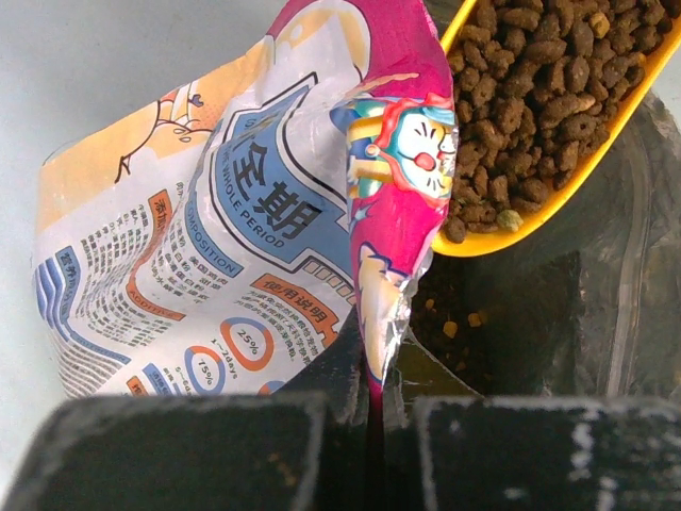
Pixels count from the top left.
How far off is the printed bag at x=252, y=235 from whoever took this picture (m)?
0.147 m
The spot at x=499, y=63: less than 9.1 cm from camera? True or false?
false
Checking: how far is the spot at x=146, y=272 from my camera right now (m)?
0.186 m
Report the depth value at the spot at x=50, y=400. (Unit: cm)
42.2 cm
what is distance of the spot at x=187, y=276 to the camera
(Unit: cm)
17.0 cm
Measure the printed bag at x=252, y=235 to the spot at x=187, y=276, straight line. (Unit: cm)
3.8 cm
